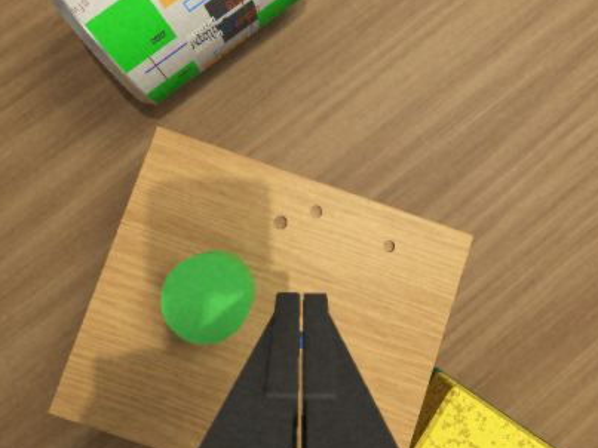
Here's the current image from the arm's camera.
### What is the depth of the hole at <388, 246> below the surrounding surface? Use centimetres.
0.3

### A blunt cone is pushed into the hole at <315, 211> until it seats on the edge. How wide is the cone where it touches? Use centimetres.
0.6

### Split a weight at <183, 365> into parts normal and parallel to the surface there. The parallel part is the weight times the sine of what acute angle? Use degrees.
0

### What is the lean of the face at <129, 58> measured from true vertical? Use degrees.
42

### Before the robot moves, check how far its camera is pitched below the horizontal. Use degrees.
89

